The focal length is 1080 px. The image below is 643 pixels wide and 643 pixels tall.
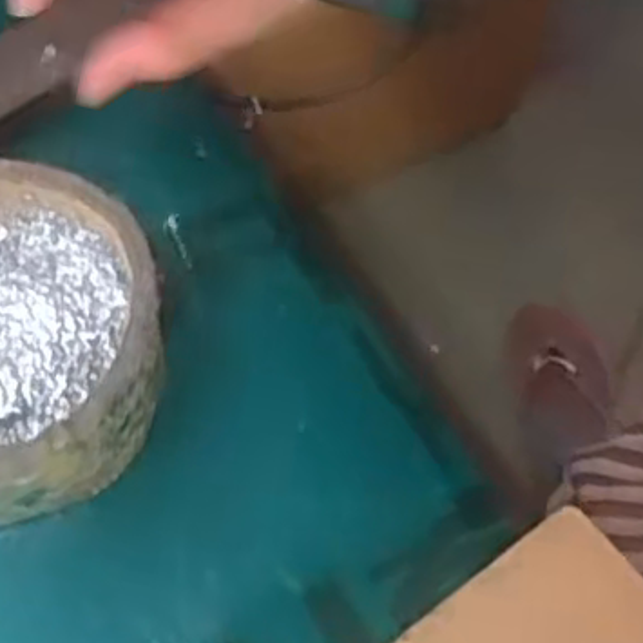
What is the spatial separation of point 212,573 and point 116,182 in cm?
12.2

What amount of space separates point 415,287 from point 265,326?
0.791m

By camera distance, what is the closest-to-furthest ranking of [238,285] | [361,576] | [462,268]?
[361,576] → [238,285] → [462,268]

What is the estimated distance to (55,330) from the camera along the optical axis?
0.293 meters

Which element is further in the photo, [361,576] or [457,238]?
[457,238]

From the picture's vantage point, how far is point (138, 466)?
0.973 ft

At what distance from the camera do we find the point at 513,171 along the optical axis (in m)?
1.141

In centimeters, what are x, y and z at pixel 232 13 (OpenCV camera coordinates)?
(-2.5, -8.9, 30.4)

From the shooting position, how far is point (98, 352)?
0.976ft

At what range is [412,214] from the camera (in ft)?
3.646

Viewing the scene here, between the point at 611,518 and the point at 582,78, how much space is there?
79.3cm

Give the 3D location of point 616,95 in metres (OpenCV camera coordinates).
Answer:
(0.310, -0.242, 1.165)

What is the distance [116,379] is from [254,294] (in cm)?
6.9

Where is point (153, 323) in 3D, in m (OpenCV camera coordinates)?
(-0.043, 0.000, 0.270)

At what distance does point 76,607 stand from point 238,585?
0.136ft

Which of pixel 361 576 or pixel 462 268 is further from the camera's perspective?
pixel 462 268

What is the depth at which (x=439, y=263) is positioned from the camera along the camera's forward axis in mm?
1113

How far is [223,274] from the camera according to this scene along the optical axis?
322 millimetres

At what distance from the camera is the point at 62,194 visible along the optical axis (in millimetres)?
284

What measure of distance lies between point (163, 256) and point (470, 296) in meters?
0.812

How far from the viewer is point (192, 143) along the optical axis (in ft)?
1.120

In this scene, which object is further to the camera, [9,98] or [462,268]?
[462,268]

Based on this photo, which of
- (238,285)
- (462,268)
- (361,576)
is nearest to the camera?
(361,576)
